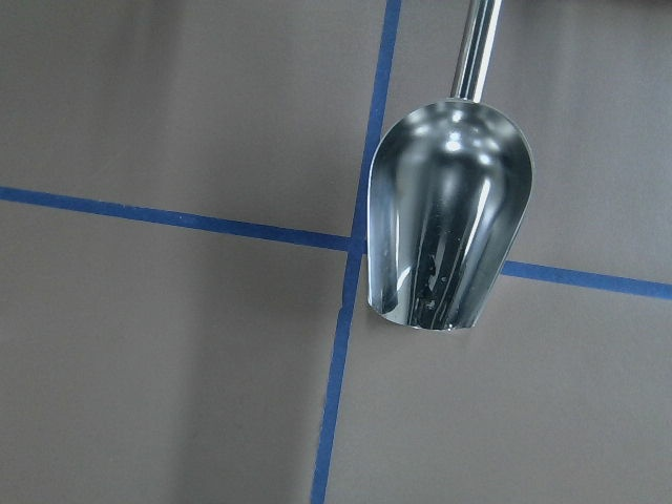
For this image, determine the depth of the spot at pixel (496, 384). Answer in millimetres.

328 millimetres

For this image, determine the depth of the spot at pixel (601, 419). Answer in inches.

12.7 inches

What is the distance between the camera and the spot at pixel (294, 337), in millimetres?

340 millimetres

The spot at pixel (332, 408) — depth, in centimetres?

33.7 centimetres

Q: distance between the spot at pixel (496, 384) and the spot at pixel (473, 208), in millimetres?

123 millimetres

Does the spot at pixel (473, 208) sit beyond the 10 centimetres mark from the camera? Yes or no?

Yes

